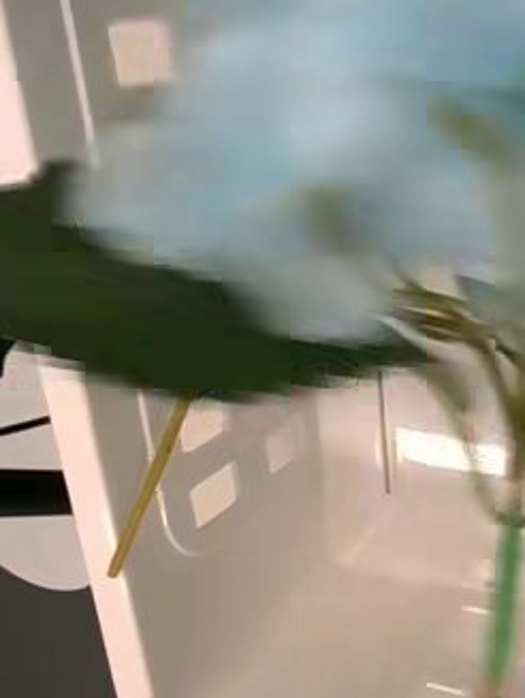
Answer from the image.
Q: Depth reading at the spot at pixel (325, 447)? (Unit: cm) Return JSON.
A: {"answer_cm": 30.1}
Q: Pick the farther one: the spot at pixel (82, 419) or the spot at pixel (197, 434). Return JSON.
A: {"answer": "spot at pixel (197, 434)"}
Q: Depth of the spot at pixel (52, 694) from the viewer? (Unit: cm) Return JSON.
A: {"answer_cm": 185.8}
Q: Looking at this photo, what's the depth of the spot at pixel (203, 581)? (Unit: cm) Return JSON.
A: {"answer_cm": 25.2}
